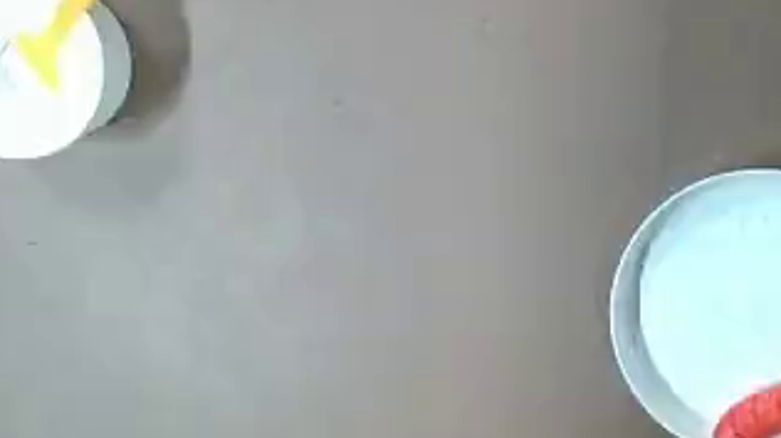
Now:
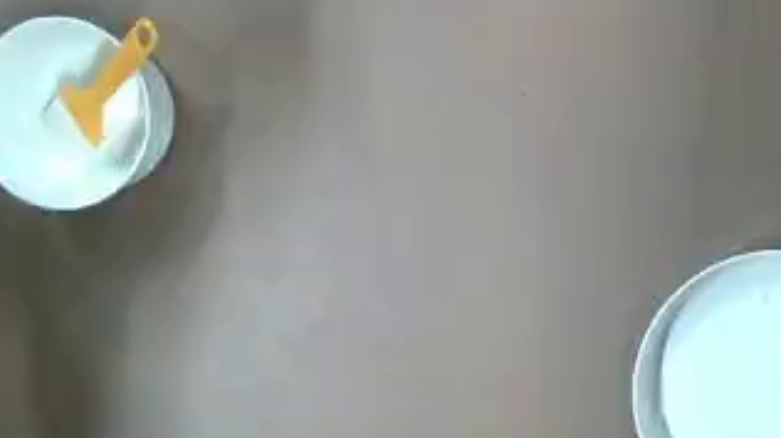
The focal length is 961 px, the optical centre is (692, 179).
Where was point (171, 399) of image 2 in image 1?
[150, 346]
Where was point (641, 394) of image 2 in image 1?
[619, 320]
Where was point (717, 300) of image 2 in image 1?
[692, 224]
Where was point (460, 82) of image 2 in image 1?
[419, 12]
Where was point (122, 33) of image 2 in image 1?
out of view
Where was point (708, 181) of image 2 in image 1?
[677, 103]
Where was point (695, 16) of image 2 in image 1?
out of view
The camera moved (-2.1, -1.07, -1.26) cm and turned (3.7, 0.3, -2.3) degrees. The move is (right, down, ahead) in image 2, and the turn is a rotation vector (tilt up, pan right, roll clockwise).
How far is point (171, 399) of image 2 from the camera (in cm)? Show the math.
In image 1: (150, 346)
Lens distortion: small
Without the rotation = (150, 346) rotated by (-3.7, -0.3, 2.3) degrees = (129, 389)
Shift in x = 129 - 171 = -42 px
Pixels from centre = 129 - 692 = -563 px
Depth = (focal length * move right - pixels from centre * move ahead) / shift = (961 * (-2.1) - (-563) * (-1.26)) / (-42) = (-2018.1 - 709.38) / (-42) = -2727.48 / (-42) = 64.9 cm
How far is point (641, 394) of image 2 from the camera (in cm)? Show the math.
In image 1: (619, 320)
Lens distortion: small
Without the rotation = (619, 320) rotated by (-3.7, -0.3, 2.3) degrees = (606, 381)
Shift in x = 606 - 641 = -35 px
Pixels from centre = 606 - 692 = -86 px
Depth = (focal length * move right - pixels from centre * move ahead) / shift = (961 * (-2.1) - (-86) * (-1.26)) / (-35) = (-2018.1 - 108.36) / (-35) = -2126.46 / (-35) = 60.8 cm
